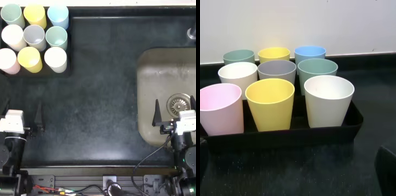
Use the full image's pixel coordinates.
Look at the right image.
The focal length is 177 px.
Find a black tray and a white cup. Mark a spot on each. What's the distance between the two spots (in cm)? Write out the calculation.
Black tray: at (355, 126), depth ≈ 25.6 cm
White cup: at (328, 100), depth ≈ 24.1 cm
Offset across the image ≈ 5.7 cm
Depth offset = 25.6 − 24.1 = 1.5 cm
Total distance = √(offset across the image² + depth offset²) = √(5.7² + 1.5²) = 5.9 cm
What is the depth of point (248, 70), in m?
0.350
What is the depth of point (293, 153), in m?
0.274
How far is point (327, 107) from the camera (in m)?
0.249
